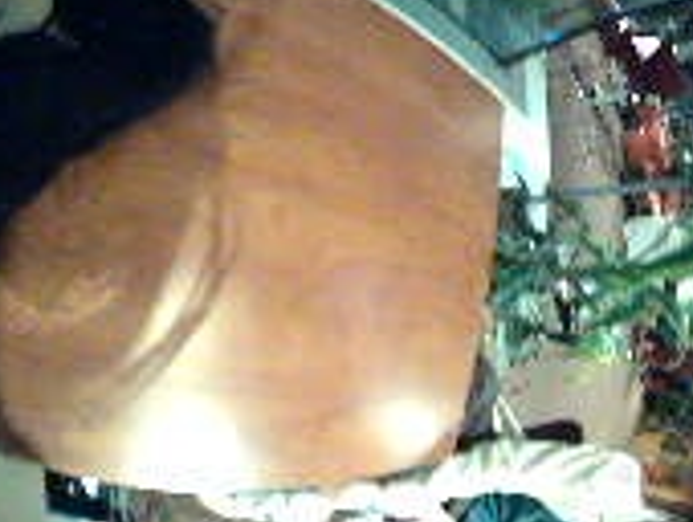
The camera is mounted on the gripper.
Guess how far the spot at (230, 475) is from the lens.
26.3 cm
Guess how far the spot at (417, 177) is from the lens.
37.0 cm
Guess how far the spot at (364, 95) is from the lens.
33.0 cm
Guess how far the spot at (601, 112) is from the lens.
276.1 cm
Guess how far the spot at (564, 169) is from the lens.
220.9 cm
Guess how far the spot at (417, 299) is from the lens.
37.3 cm
